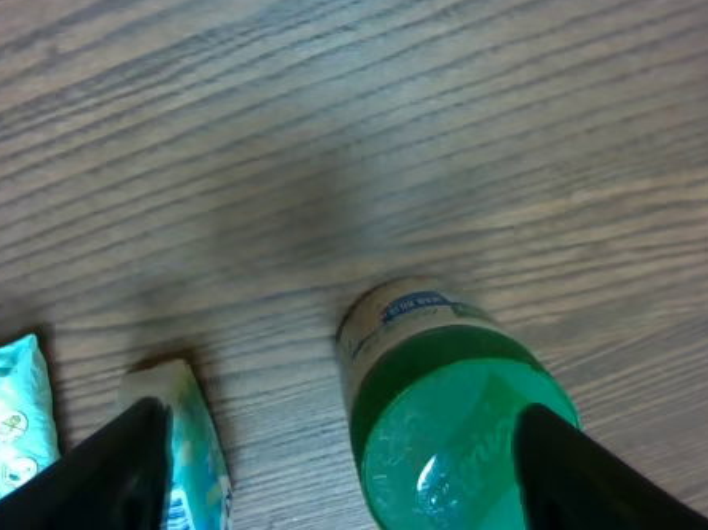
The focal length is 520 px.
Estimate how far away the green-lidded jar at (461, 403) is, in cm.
14.8
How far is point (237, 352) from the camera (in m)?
0.218
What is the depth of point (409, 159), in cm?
21.1
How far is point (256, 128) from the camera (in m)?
0.201
